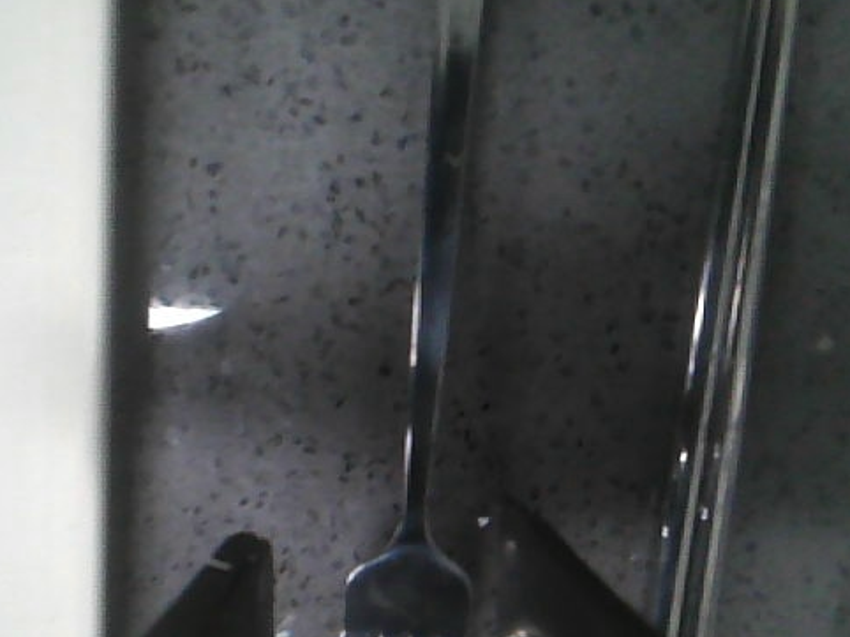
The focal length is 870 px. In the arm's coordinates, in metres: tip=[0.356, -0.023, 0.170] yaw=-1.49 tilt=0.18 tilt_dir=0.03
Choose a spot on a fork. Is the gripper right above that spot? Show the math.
Fork: at (408, 595)
Where the gripper would land: (389, 467)
Error right in the image ≈ 0.003 m
Error up in the image ≈ -0.023 m
Image right, in the arm's axes = (cos(yaw), sin(yaw)) = (cos(-1.49), sin(-1.49)) = (0.081, -0.997)
Image up, in the arm's axes = (-sin(yaw), cos(yaw)) = (0.997, 0.081)
Move = error right * image right + error up * image up = 0.003 * (0.081, -0.997) + (-0.023) * (0.997, 0.081) = (-0.023, -0.005) m
New position = tip + move = (0.356, -0.023) + (-0.023, -0.005) = (0.333, -0.028) m
Length of the move = sqrt((-0.023)^2 + (-0.005)^2) = 0.024 m
Lined up (within 0.02 m)? 0.024 >= 0.02, so no
